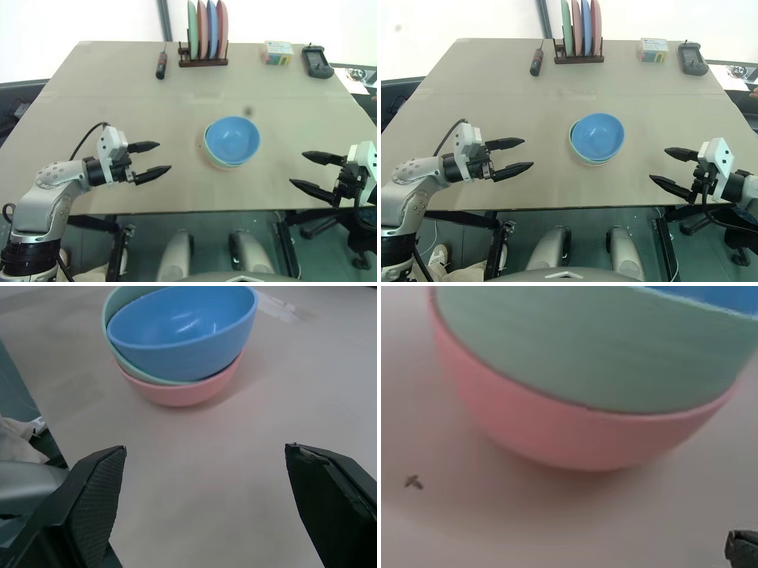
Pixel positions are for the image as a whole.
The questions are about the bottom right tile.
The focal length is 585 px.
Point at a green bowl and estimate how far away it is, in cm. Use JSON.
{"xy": [582, 330], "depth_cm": 18.3}
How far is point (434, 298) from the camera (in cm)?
22.0
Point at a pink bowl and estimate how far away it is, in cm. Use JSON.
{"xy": [573, 427], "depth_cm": 21.1}
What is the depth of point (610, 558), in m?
0.225
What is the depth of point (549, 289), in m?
0.177
